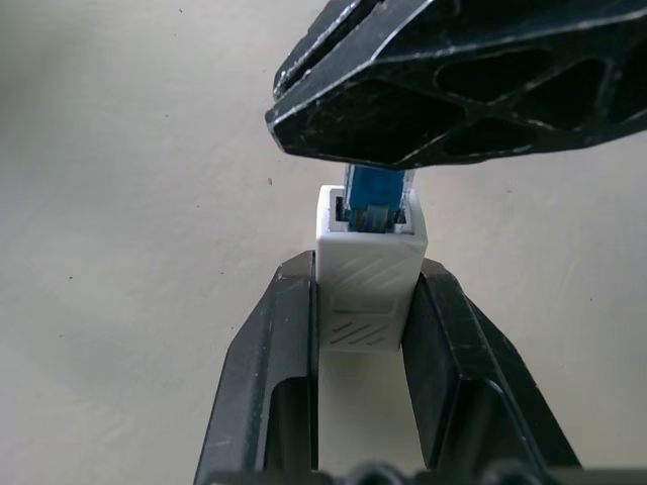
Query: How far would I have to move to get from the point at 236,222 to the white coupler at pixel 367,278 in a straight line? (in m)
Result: about 0.056 m
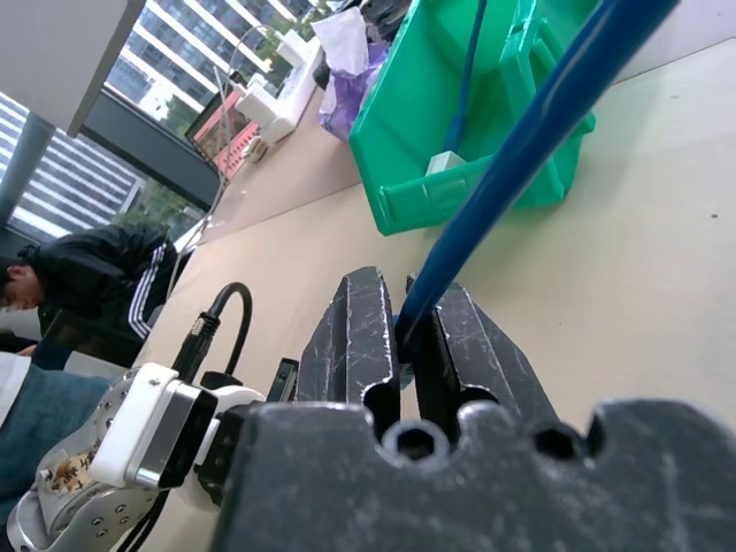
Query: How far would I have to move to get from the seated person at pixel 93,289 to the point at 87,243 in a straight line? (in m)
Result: about 0.119 m
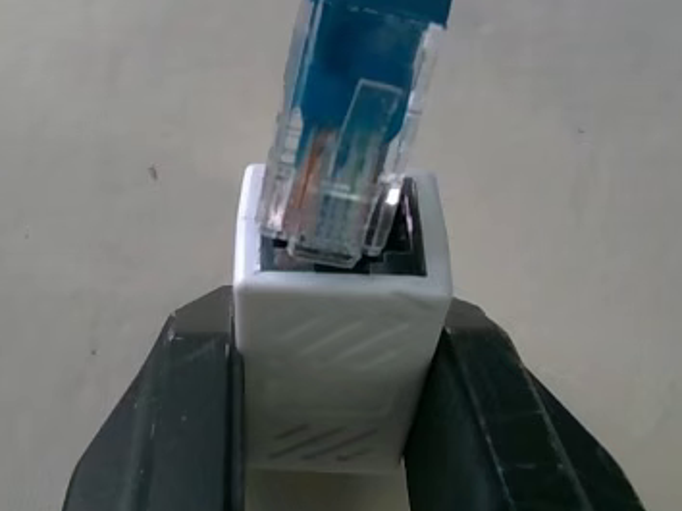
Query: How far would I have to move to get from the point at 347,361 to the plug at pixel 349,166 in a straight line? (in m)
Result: about 0.021 m
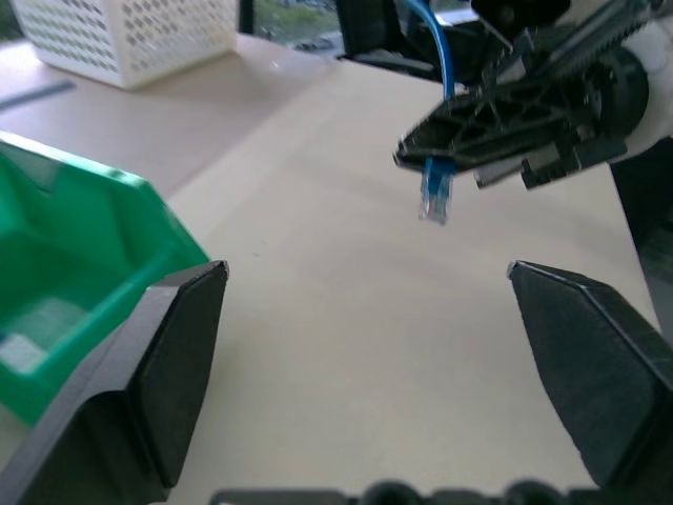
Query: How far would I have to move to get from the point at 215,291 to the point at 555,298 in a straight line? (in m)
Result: about 0.075 m
